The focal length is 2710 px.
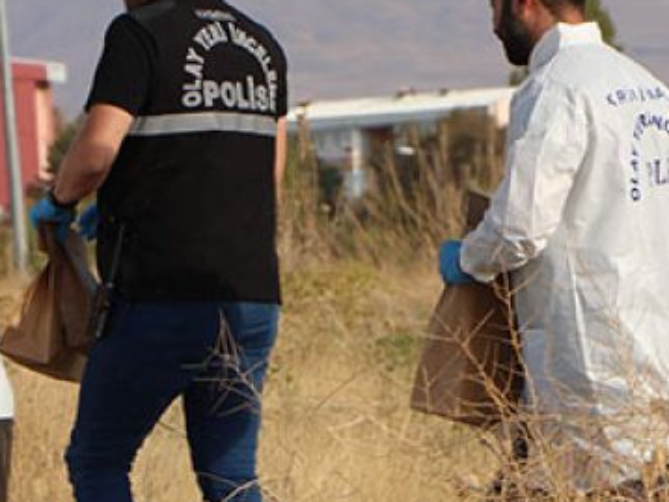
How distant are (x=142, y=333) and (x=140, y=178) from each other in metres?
0.35

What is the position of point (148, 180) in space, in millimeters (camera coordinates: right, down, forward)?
(-422, -161, 6133)

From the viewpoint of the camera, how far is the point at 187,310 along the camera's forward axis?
20.1 ft

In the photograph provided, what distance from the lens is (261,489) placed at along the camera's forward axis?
20.8ft

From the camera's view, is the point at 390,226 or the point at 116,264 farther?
the point at 390,226

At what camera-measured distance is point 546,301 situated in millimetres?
5797

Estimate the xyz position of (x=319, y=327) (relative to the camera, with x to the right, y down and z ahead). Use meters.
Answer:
(-0.08, 0.43, 15.17)

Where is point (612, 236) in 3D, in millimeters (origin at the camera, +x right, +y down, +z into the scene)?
(593, -32, 5783)

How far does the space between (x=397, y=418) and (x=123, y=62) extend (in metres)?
3.71

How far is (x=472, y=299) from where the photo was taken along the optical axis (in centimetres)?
606

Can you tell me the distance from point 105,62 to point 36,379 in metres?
5.60

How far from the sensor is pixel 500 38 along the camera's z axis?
19.7 ft

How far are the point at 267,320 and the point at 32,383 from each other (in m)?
5.30

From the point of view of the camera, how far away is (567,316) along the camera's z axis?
5.76 m

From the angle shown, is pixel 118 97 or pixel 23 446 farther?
pixel 23 446

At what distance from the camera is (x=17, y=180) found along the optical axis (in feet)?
155

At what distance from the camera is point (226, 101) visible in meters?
6.17

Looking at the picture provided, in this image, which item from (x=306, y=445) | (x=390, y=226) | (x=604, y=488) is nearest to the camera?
(x=604, y=488)

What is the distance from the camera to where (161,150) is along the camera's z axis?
241 inches

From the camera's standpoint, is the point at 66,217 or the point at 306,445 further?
the point at 306,445

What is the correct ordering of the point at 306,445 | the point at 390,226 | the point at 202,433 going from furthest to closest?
the point at 390,226, the point at 306,445, the point at 202,433

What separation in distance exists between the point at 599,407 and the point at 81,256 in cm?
155

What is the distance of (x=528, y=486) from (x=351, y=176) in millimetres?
23454
